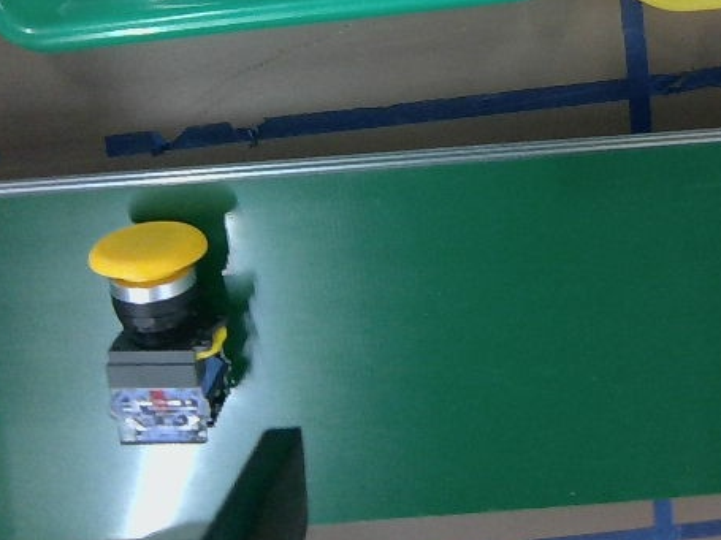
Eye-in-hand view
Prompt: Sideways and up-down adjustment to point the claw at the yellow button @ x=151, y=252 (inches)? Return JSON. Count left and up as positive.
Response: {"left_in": 4.9, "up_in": 0.7}

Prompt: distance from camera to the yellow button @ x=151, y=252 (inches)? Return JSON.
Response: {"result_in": 10.3}

